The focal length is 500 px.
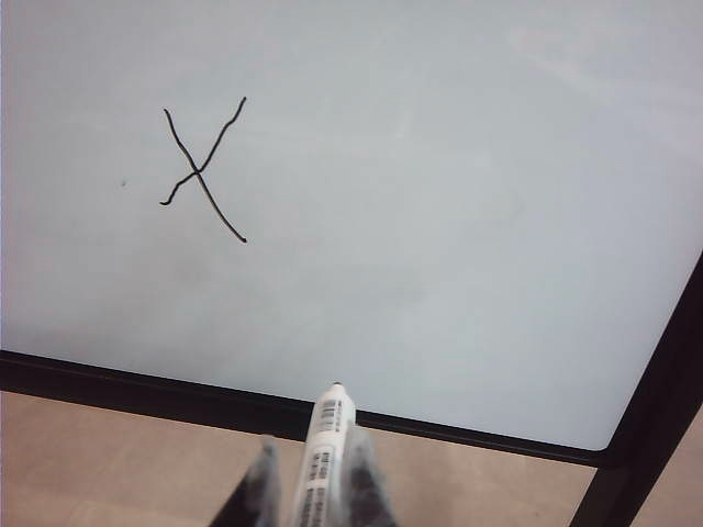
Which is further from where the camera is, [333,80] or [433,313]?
[433,313]

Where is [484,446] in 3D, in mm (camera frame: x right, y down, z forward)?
(97, 141, 383)

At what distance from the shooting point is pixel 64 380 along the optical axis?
40.8 cm

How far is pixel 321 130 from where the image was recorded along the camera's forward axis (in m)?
0.290

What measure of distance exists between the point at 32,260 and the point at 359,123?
0.265 metres

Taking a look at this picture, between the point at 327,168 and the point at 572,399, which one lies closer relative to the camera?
the point at 327,168

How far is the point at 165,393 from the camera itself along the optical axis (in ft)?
1.300

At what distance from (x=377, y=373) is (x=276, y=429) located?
3.64 inches

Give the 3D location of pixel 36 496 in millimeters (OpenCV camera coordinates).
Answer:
(-678, 497, 1053)

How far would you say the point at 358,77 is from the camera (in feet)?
0.898

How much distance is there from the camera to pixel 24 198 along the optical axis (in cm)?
34.4

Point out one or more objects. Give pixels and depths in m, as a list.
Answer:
- whiteboard (439, 220): 0.305 m
- white printed pen (325, 450): 0.106 m

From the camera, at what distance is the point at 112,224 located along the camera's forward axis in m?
0.343

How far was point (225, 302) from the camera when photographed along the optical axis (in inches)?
14.11

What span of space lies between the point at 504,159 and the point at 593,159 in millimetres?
47

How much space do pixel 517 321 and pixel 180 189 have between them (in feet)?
0.775

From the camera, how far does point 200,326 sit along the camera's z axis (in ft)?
1.220

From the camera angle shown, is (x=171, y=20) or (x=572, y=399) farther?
(x=572, y=399)
